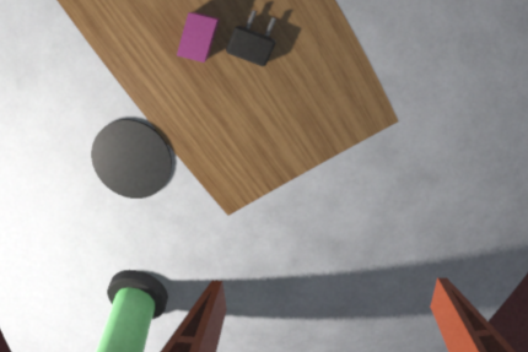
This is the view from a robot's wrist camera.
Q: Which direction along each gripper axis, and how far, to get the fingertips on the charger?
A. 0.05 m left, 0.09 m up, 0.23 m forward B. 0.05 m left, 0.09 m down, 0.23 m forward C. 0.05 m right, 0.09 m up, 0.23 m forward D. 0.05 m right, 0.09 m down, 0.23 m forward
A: A
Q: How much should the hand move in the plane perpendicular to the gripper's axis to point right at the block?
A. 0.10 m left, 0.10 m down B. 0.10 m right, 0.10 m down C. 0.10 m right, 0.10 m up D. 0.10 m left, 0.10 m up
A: D
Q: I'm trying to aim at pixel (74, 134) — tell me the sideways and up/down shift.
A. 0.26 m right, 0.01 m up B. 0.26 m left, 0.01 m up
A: B
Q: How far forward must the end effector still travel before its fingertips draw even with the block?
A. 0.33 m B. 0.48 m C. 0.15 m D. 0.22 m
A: D
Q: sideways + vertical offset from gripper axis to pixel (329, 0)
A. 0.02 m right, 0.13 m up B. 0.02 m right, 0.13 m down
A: A
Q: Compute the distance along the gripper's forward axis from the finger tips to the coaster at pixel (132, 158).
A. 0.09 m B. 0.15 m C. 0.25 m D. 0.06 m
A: C
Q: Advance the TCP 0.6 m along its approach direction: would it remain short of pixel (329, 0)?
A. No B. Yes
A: A
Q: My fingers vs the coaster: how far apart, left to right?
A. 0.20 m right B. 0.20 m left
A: B
